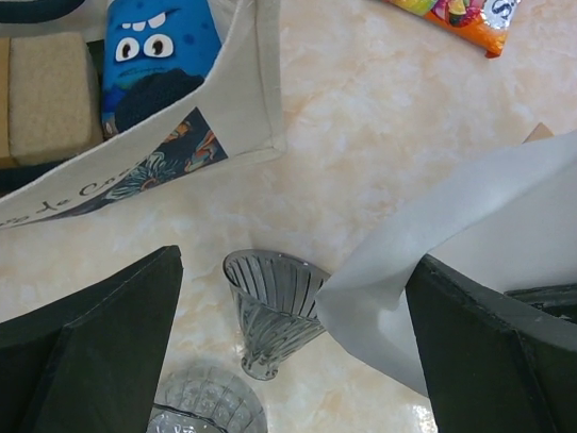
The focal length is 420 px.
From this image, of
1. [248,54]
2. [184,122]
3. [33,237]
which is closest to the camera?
[248,54]

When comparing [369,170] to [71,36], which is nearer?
[71,36]

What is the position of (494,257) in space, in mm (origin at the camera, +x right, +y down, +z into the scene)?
(76, 15, 154)

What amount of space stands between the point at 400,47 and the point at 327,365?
1.080 ft

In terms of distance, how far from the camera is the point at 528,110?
43.2 cm

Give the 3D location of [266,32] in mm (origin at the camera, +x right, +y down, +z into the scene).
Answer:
(-11, -94, 210)

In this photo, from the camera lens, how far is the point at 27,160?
28.3 cm

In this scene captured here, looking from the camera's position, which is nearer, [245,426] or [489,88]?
[245,426]

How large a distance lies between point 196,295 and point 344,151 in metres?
0.196

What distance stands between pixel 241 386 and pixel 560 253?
0.889 ft

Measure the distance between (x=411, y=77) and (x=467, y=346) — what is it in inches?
15.25

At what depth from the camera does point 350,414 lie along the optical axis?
0.365 m

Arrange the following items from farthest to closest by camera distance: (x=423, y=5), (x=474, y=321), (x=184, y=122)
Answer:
(x=423, y=5) → (x=184, y=122) → (x=474, y=321)

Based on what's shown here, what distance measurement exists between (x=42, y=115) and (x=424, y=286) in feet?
0.927

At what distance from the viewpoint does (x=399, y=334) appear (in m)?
0.152

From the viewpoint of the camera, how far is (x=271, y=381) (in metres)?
0.366

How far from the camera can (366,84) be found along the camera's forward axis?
0.425m

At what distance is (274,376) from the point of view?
1.159 ft

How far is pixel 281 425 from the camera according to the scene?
1.180 feet

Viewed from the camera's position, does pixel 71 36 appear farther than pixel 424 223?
Yes

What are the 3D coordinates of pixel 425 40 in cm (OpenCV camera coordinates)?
(14.7, -18.8, 43.9)

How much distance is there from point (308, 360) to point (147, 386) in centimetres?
27.1

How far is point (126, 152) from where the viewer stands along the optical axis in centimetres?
18.1
